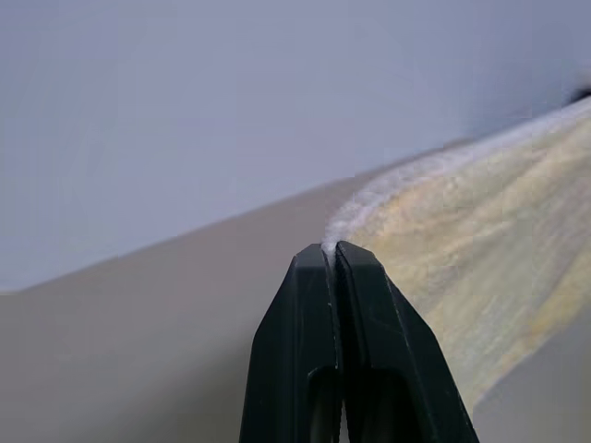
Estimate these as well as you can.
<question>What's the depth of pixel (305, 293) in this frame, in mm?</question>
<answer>71</answer>
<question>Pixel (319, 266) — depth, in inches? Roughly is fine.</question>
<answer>3</answer>
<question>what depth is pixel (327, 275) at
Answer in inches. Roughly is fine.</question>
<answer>3</answer>
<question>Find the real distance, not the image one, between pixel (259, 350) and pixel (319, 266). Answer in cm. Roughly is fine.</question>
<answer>2</answer>
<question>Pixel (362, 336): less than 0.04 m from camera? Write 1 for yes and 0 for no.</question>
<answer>0</answer>
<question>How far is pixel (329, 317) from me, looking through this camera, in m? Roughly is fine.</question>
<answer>0.07</answer>
